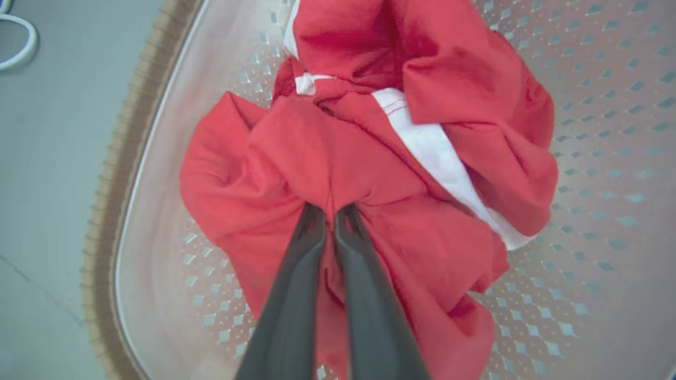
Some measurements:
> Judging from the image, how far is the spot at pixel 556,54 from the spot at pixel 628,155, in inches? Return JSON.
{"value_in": 3.1}
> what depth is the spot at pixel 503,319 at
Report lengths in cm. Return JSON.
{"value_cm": 15.7}
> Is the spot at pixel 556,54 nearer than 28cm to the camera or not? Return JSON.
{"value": true}
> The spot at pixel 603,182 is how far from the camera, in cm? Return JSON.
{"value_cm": 13.6}
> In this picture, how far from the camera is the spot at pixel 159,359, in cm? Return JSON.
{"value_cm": 11.9}
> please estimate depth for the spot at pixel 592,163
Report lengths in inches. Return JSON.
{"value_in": 5.7}
